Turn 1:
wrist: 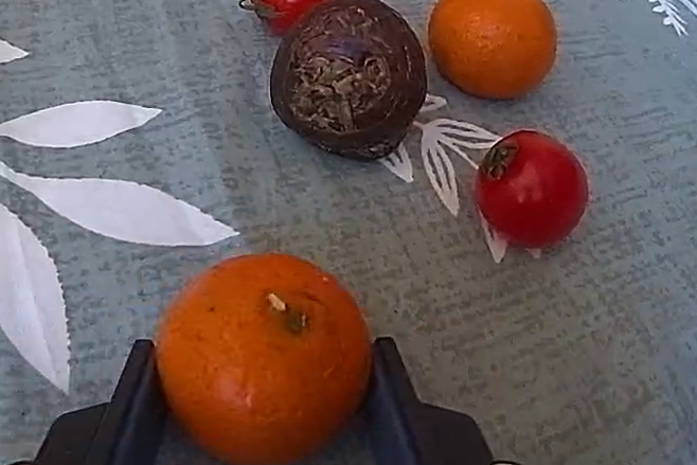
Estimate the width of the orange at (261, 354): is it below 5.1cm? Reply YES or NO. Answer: YES
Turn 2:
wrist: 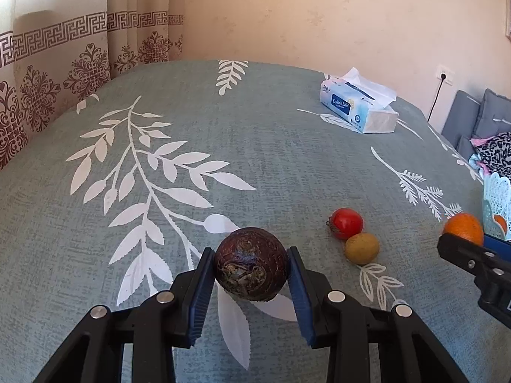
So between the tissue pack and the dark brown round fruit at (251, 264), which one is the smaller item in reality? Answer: dark brown round fruit
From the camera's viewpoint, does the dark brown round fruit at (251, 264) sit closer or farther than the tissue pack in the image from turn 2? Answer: closer
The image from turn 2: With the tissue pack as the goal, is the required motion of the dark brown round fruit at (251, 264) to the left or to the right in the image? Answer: right
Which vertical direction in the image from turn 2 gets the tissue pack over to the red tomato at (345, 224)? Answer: down
